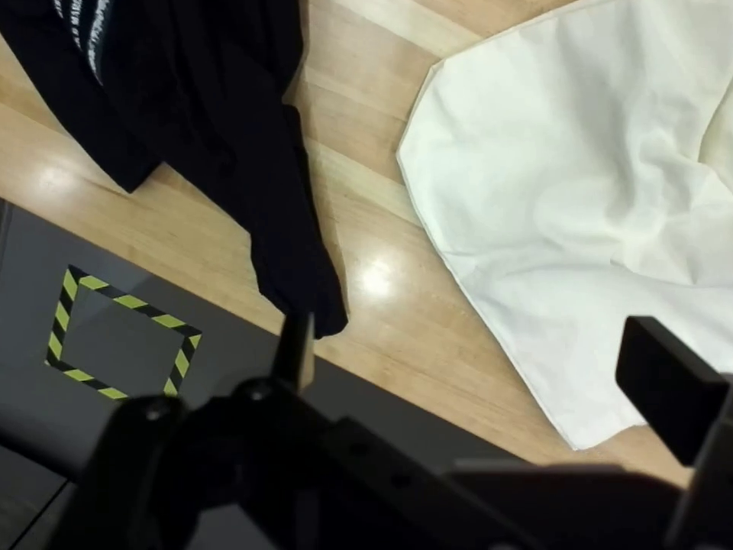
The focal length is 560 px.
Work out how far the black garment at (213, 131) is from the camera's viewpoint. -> 443 millimetres.
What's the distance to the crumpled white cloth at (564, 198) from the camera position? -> 438 millimetres.
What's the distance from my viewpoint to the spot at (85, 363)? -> 1879 millimetres.
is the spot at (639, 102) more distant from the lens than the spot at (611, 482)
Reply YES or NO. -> YES.
